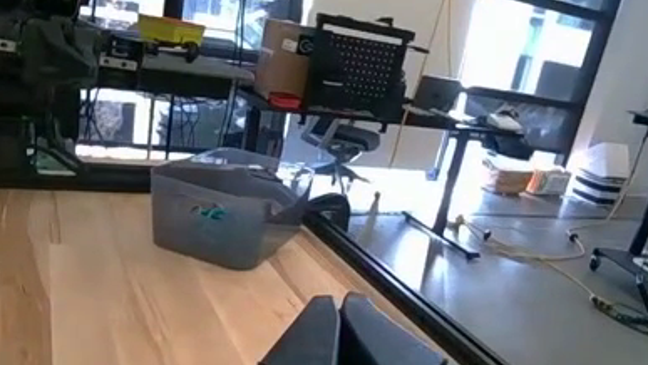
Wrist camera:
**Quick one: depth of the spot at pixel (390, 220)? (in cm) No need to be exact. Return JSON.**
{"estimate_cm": 385}

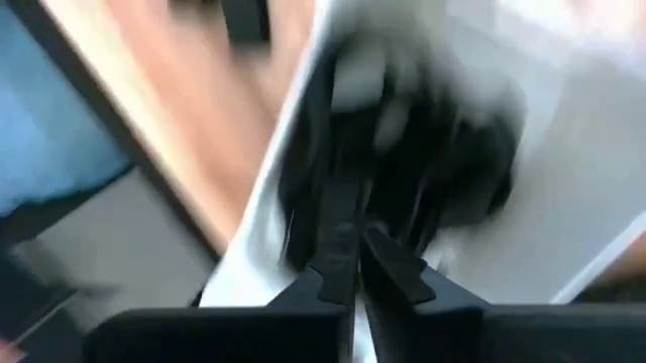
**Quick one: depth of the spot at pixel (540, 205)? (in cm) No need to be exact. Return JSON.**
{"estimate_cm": 20}

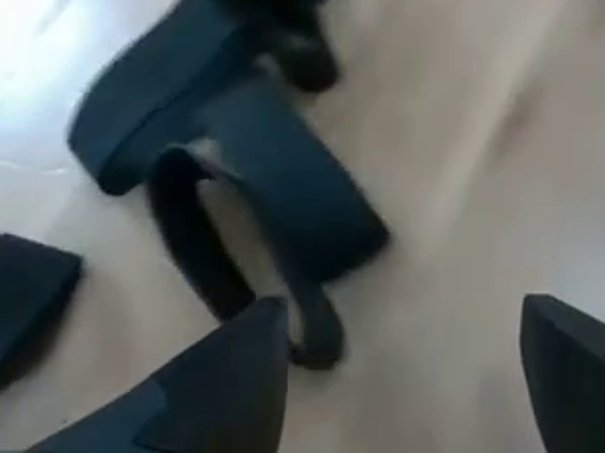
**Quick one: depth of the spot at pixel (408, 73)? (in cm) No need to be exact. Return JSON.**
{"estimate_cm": 16}

